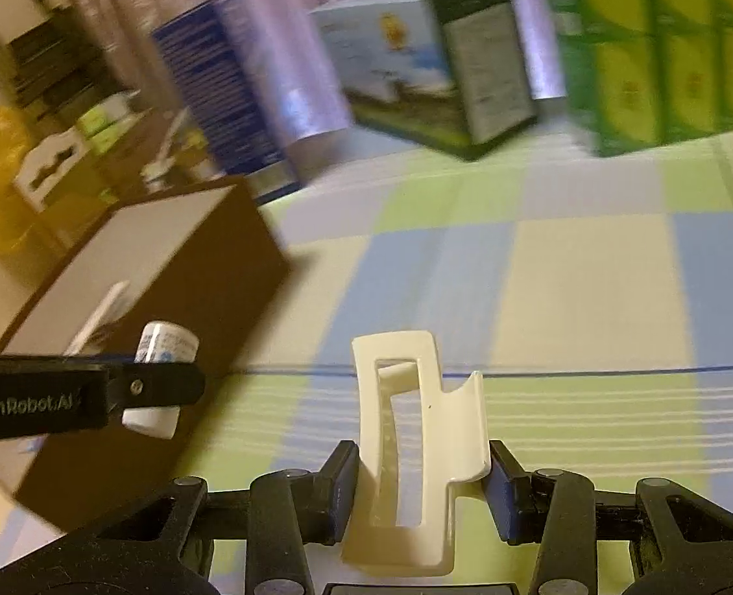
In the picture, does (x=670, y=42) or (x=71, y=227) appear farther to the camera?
(x=71, y=227)

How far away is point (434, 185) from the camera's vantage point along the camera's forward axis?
0.529 m

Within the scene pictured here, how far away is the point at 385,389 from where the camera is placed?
0.155 m

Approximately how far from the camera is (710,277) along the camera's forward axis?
31.3cm

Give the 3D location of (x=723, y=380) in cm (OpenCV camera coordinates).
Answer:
(23.4, 5.1, 25.3)

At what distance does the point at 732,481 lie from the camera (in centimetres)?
20.7

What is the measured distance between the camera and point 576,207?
0.425 meters

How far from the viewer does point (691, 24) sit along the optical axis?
0.355 meters

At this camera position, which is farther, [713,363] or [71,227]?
[71,227]

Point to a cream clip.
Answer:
[416,452]

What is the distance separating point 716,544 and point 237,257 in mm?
428

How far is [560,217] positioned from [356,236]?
20.8cm

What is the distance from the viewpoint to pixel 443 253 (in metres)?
0.443

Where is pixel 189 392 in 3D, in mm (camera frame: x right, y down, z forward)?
(-74, 38, 189)

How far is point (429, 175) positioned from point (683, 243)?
0.971ft

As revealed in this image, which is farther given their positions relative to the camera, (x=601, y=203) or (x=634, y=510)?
(x=601, y=203)

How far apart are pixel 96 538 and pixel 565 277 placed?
37.2 cm

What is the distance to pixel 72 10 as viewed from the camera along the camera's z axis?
1.529 metres
